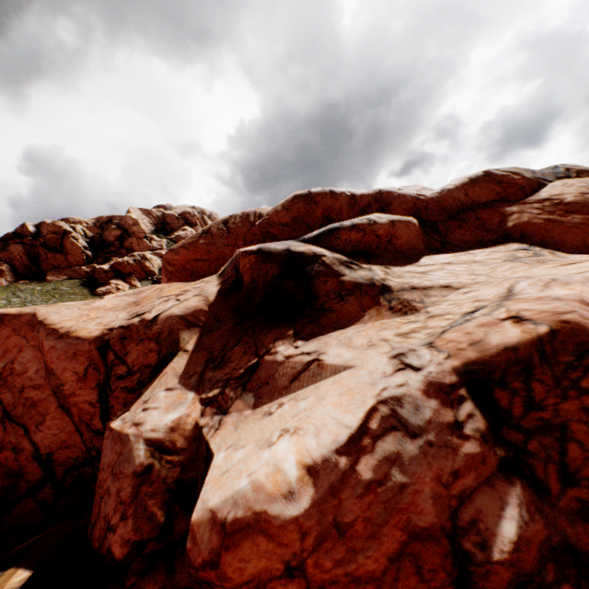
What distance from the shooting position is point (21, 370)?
51.7 ft

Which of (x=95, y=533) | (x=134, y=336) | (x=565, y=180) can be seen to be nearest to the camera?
(x=95, y=533)

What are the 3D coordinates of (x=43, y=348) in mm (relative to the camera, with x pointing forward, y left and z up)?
(14922, 12707, -2728)

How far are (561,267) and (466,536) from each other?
937 centimetres

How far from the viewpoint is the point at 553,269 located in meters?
10.1

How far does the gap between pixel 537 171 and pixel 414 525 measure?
84.2ft

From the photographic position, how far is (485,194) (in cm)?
1973

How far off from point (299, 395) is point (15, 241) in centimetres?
7165

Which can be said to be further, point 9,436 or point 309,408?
point 9,436

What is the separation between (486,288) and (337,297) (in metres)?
5.61

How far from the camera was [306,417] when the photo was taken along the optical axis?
7.60 m

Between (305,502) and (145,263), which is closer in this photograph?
(305,502)

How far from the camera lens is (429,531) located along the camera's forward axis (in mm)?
5578

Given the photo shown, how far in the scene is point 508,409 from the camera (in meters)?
6.33

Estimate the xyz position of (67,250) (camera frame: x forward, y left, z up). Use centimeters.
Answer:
(5869, 4521, 871)

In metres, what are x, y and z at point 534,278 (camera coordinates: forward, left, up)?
(9.41, -7.66, 0.51)

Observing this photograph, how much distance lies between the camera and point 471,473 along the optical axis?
5.74 meters

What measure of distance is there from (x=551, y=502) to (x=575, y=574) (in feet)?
3.17

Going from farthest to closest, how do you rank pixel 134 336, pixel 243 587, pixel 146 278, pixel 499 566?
1. pixel 146 278
2. pixel 134 336
3. pixel 243 587
4. pixel 499 566

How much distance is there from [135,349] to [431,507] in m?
13.5

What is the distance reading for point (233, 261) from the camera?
18156mm

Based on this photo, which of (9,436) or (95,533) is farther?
(9,436)

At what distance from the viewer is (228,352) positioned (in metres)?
12.9
